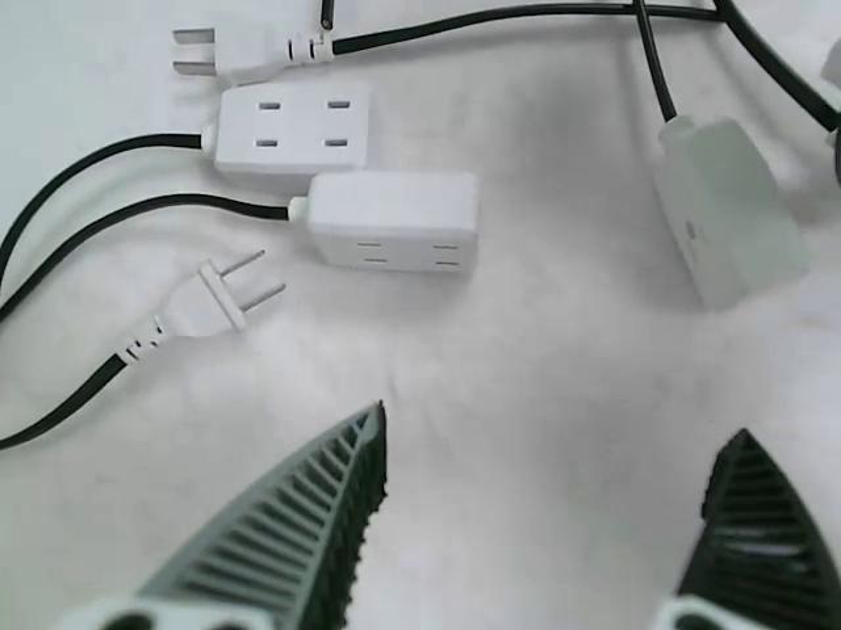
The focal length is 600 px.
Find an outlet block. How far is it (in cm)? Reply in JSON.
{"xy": [390, 218], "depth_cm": 15.4}
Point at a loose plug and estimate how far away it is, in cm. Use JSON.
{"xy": [212, 299], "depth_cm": 17.1}
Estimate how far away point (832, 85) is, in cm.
16.9
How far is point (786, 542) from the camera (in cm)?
8.8
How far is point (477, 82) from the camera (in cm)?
18.2
